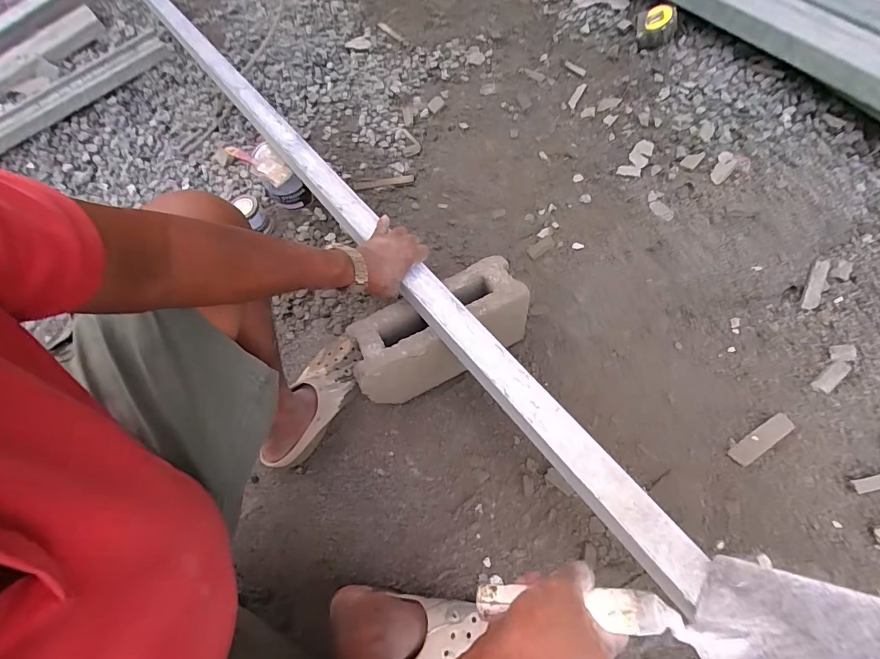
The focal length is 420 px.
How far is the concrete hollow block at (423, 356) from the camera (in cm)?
73.1
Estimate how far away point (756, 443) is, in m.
0.64
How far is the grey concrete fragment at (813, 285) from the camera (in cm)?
74.9
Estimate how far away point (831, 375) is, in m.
0.67
